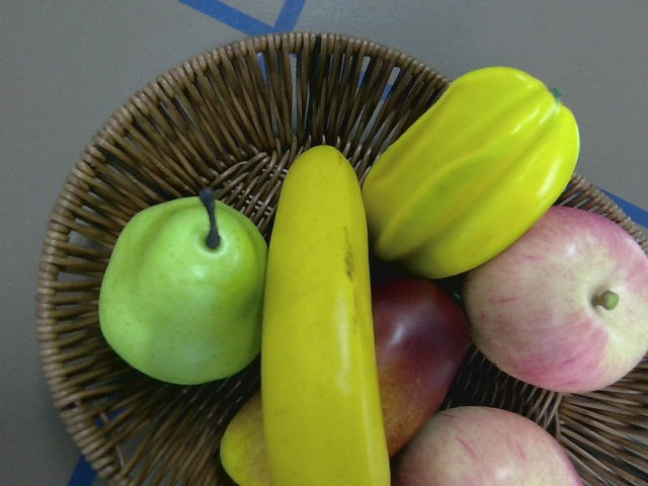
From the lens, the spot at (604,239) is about 19.2 cm away.
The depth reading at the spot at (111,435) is 18.5 cm.
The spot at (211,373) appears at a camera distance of 17.4 cm.
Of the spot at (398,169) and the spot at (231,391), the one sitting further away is the spot at (231,391).
